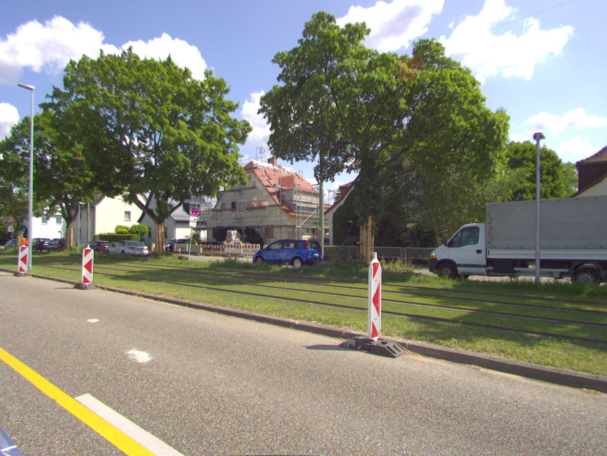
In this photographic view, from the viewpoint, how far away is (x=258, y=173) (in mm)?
40803

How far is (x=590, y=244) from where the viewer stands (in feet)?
39.4

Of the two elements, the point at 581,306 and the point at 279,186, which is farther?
the point at 279,186

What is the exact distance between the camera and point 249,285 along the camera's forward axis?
40.4 feet

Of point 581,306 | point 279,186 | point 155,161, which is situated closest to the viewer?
point 581,306

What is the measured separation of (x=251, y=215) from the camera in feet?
128

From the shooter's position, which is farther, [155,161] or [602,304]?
[155,161]

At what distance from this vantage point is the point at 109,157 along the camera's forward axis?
26.1 meters

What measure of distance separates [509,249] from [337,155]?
887 cm

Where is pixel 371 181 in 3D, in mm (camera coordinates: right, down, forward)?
(2912, -1954, 16679)

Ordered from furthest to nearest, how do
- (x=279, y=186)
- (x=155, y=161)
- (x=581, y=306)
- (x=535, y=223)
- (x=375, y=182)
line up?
(x=279, y=186) → (x=155, y=161) → (x=375, y=182) → (x=535, y=223) → (x=581, y=306)

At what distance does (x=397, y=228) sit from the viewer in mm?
25664

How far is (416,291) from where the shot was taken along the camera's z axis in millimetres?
11205

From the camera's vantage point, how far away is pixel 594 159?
24.8m

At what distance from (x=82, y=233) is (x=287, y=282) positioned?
59.7 metres

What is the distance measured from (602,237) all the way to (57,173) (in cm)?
4598

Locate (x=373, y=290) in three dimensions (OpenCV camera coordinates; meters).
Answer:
(2.05, 1.78, 11.39)

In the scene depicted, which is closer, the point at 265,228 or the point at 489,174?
the point at 489,174

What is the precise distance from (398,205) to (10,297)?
19.1 m

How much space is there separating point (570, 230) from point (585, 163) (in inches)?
631

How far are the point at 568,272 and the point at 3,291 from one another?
17.0 meters

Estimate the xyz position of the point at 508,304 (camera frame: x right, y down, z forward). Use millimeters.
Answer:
(4807, 1742, 9271)

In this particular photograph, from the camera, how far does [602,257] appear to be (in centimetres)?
1183
